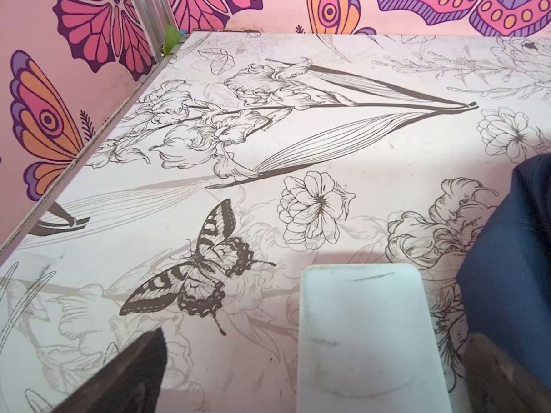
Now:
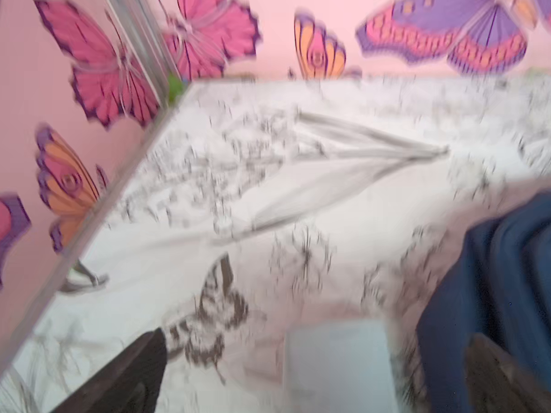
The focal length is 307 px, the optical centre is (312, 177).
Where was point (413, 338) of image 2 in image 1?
[452, 288]
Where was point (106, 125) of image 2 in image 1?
[93, 66]
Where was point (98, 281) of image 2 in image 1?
[76, 222]
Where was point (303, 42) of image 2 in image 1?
out of view
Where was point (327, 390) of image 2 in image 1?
[354, 338]
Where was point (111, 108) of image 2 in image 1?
[100, 47]
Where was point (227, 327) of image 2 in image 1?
[229, 274]
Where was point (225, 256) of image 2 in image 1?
[226, 200]
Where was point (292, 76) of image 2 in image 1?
[300, 32]
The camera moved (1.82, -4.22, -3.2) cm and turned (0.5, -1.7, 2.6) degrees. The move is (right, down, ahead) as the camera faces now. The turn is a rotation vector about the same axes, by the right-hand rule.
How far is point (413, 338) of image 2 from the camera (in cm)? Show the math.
Match in image 1: (452, 288)
Lens distortion: small, but non-square pixels can throw off triangulation
Depth ≈ 20.6 cm
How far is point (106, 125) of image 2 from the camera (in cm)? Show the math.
Match in image 1: (93, 66)
Lens distortion: small, but non-square pixels can throw off triangulation
Depth ≈ 38.7 cm
